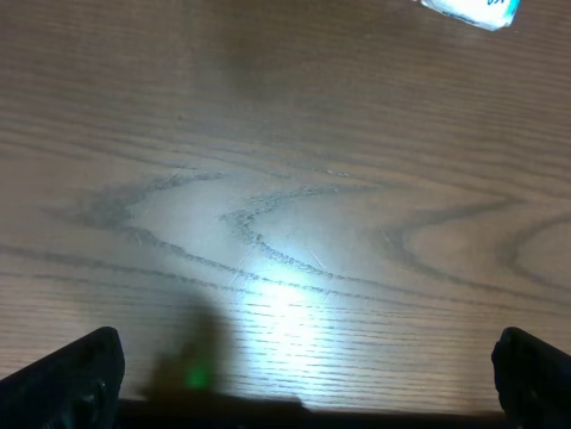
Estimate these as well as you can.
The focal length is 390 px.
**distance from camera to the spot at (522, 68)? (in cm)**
Maybe 25.4cm.

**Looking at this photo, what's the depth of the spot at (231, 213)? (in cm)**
Estimated at 27.2cm.

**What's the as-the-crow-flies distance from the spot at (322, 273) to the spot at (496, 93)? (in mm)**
I get 176mm.

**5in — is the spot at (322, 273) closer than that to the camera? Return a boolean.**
false

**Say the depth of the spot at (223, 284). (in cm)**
The camera is 28.6cm from the spot at (223, 284).

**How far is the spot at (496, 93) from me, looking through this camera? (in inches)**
It's roughly 10.2in from the lens.

